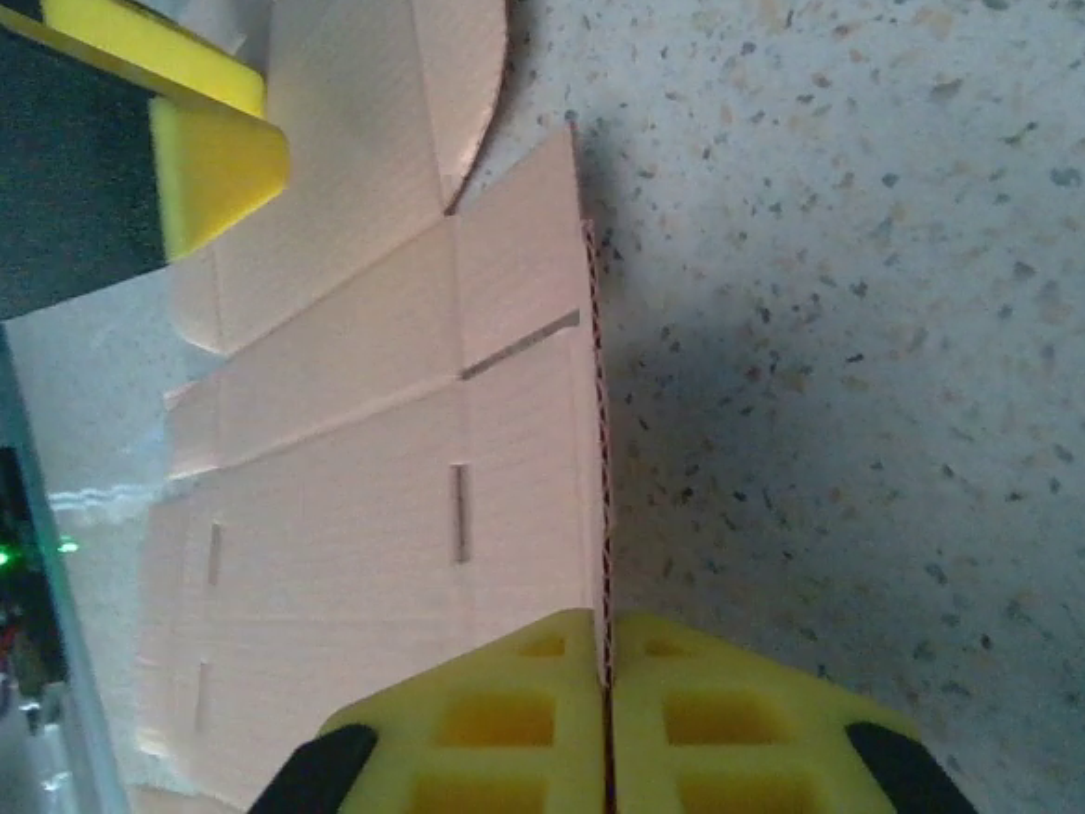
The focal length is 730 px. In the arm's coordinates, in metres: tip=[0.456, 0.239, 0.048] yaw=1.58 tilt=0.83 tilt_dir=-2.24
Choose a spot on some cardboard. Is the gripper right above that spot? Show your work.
Cardboard: at (394, 502)
Going straight down, the gripper lands at: (746, 587)
Error right in the image ~ -0.094 m
Error up in the image ~ 0.005 m
Image right, in the arm's axes = (cos(yaw), sin(yaw)) = (cos(1.58), sin(1.58)) = (-0.009, 1.000)
Image up, in the arm's axes = (-sin(yaw), cos(yaw)) = (-1.000, -0.009)
Move = error right * image right + error up * image up = -0.094 * (-0.009, 1.000) + 0.005 * (-1.000, -0.009) = (-0.004, -0.094) m
New position = tip + move = (0.456, 0.239) + (-0.004, -0.094) = (0.452, 0.145) m
Length of the move = sqrt((-0.004)**2 + (-0.094)**2) = 0.094 m
Lined up (within 0.02 m)? 0.094 >= 0.02, so no
